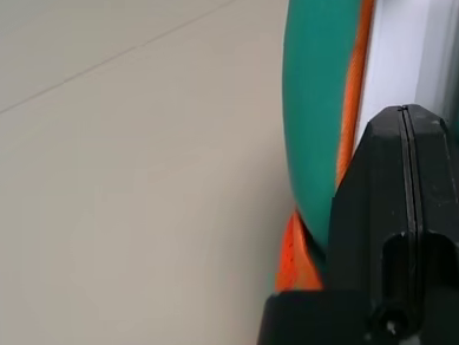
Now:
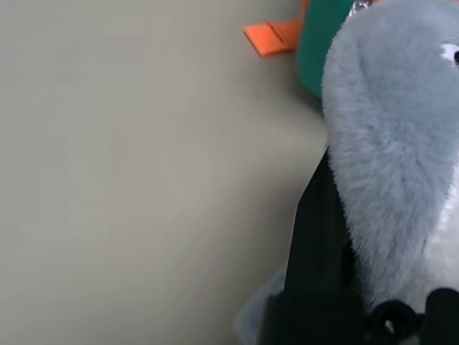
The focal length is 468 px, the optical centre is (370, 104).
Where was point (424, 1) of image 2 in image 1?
moved
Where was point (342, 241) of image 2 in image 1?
on the gripper
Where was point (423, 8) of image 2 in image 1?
moved
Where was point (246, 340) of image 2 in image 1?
out of view
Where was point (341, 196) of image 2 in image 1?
on the gripper
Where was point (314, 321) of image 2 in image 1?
on the gripper
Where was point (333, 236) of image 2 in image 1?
on the gripper
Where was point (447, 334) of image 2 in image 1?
on the gripper
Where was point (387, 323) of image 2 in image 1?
on the gripper
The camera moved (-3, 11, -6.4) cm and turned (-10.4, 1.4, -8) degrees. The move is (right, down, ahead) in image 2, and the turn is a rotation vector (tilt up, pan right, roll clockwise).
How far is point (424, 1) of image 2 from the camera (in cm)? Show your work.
Match in image 1: it moved, so can't triangulate
Depth by eye ≈ 10.1 cm
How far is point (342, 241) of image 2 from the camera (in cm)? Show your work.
Match in image 1: it moves with the camera, so can't triangulate
Depth by eye ≈ 8.3 cm
